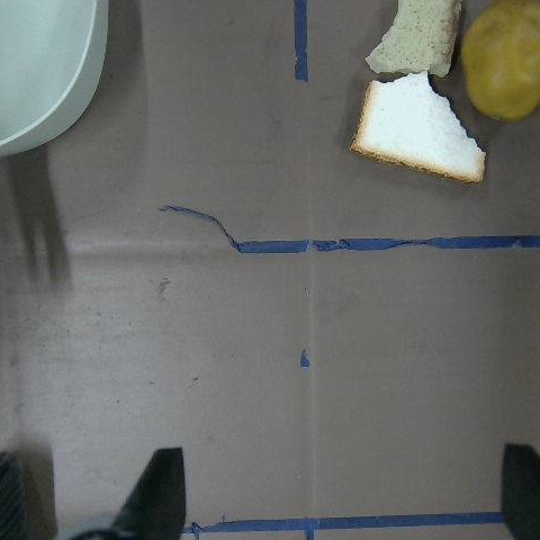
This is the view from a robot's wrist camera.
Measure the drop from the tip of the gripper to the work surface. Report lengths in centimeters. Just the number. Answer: 28.0
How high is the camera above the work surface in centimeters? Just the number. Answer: 43.5
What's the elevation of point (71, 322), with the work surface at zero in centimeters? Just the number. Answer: 0.0
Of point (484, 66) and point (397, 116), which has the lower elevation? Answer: point (397, 116)
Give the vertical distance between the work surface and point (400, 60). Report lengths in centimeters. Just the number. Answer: 1.7
